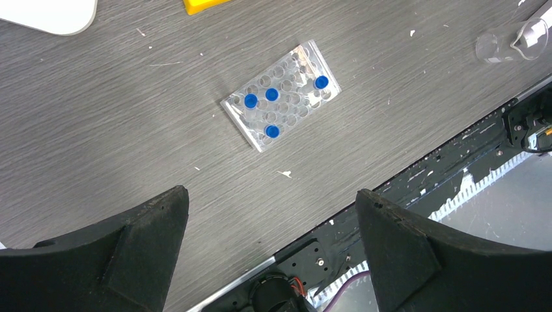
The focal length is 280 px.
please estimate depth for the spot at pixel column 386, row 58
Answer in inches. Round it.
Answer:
Approximately 16 in.
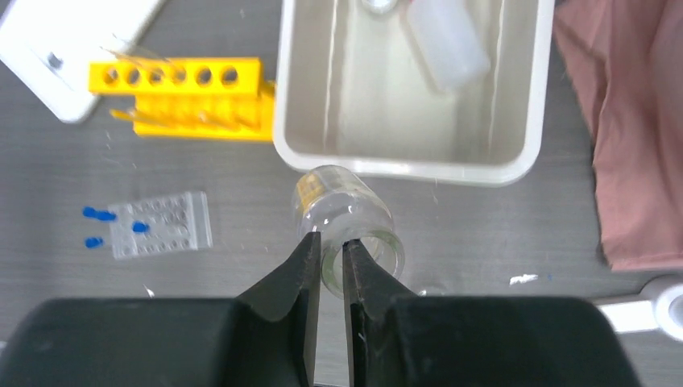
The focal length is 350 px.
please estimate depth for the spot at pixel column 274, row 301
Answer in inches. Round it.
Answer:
Approximately 3 in.
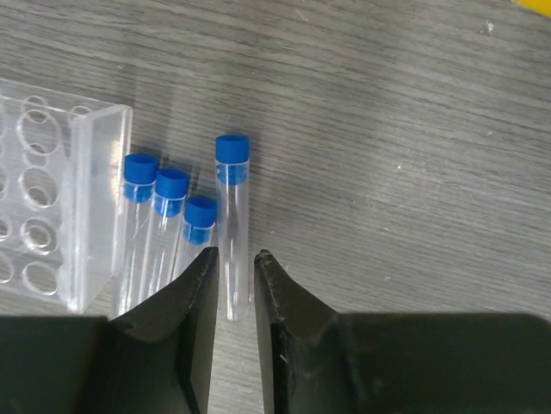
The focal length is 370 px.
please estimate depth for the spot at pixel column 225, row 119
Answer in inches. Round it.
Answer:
Approximately 6 in.
